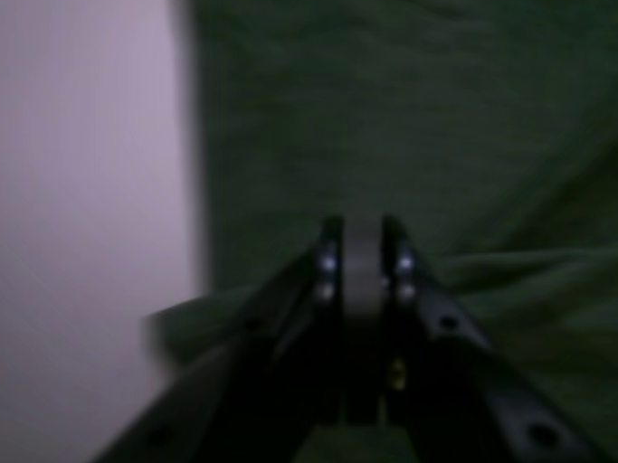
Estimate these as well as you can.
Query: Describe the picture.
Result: A dim, blurry close-up shows dark green fabric with a fold on a pale surface, with a dark gripper at the bottom.
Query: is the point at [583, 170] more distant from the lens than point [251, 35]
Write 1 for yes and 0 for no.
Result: 0
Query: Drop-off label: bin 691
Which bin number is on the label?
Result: Bin 691
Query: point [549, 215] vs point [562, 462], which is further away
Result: Point [549, 215].
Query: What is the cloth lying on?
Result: It appears to lie on a plain, pale surface.
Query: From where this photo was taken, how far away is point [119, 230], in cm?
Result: 21.6 cm.
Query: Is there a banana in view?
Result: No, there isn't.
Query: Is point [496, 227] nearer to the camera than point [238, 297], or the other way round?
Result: Point [496, 227].
